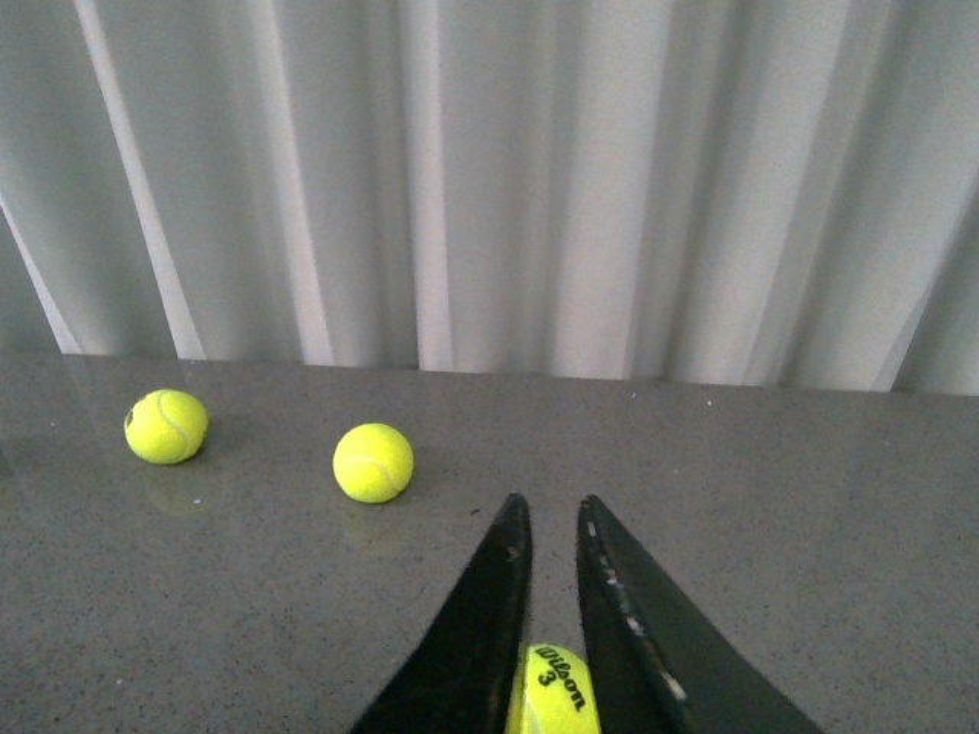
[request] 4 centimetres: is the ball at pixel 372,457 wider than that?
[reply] yes
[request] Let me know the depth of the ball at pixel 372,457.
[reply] I'd estimate 503 millimetres.
